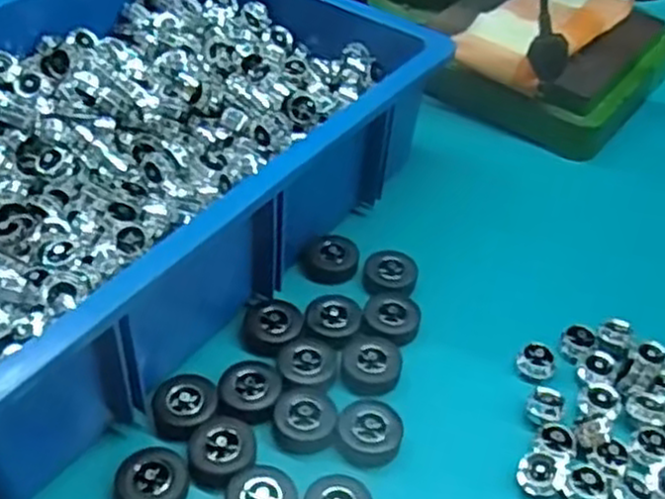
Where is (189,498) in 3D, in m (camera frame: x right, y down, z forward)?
(-0.078, 0.136, 0.424)

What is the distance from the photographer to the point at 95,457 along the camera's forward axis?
43.7 cm

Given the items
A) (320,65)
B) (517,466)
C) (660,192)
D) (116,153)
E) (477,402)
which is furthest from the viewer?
(660,192)

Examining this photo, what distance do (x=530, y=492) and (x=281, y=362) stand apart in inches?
6.53

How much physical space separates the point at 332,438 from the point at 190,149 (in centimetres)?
24.3

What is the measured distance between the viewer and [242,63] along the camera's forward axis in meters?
0.626

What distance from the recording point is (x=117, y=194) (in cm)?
55.0

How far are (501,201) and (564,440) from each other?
0.303 metres

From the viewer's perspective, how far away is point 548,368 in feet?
1.622

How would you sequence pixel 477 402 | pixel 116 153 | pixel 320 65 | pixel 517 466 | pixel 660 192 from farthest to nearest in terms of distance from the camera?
pixel 660 192 > pixel 320 65 > pixel 116 153 > pixel 477 402 > pixel 517 466

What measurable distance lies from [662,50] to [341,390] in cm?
56.7

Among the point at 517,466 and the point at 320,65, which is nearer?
the point at 517,466

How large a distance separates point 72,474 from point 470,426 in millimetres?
231

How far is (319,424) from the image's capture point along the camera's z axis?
1.483 feet

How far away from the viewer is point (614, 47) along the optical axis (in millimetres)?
746

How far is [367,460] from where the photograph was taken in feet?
1.447

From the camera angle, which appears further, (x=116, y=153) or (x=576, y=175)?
(x=576, y=175)

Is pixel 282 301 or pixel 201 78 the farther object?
pixel 201 78

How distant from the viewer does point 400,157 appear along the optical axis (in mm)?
666

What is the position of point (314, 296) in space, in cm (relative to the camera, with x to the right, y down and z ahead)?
(-1.3, 3.2, 53.3)

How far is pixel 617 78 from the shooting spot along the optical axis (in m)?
0.736

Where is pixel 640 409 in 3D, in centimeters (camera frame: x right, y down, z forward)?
(19.0, 9.8, 47.0)

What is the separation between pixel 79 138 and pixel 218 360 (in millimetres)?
211
